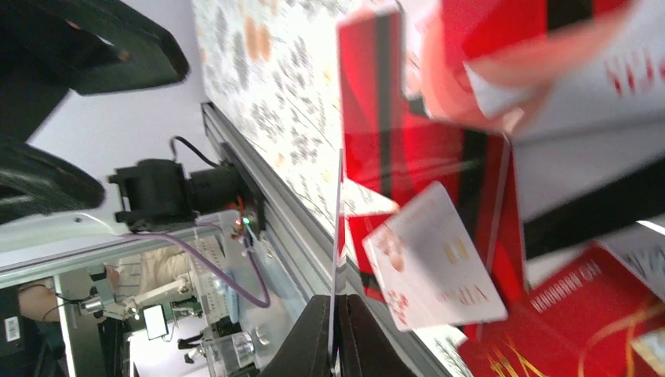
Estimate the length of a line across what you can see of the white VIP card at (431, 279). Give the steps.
Real size ~ 5.4 cm
Opposite edges: (398, 212), (454, 324)
Apparent size = sqrt((454 - 398)**2 + (324 - 212)**2) = 125 px
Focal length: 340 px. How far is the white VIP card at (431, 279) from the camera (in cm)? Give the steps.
Distance = focal length * real size / apparent size = 340 * 5.4 / 125 = 14.7 cm
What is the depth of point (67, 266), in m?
0.697
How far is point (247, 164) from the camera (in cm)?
43.7
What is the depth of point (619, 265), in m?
0.084
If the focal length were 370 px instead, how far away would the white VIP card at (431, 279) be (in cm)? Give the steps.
Distance = focal length * real size / apparent size = 370 * 5.4 / 125 = 16.0 cm
